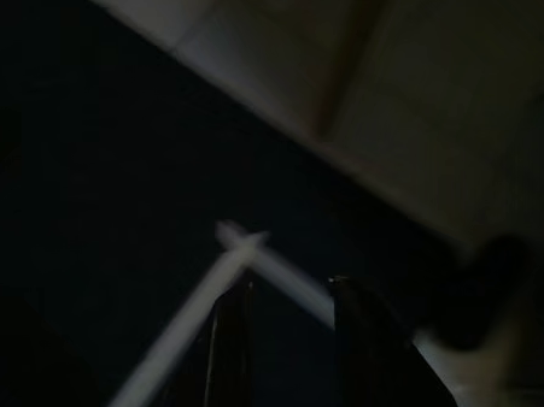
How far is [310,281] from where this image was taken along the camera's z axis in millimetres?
439

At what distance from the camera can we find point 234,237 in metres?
0.44

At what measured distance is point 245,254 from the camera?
435 millimetres

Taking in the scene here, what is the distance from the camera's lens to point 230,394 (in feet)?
0.23

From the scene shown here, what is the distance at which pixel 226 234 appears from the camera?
43.8 centimetres

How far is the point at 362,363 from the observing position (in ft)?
0.26

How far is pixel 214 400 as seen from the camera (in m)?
0.07

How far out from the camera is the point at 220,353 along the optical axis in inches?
3.09

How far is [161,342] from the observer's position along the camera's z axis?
40.5 centimetres
